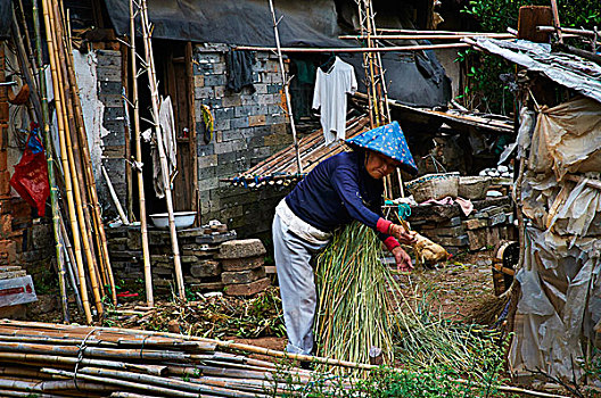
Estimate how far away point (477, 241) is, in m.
9.289
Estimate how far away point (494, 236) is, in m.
9.523
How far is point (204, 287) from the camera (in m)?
7.012
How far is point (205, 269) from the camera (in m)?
7.020
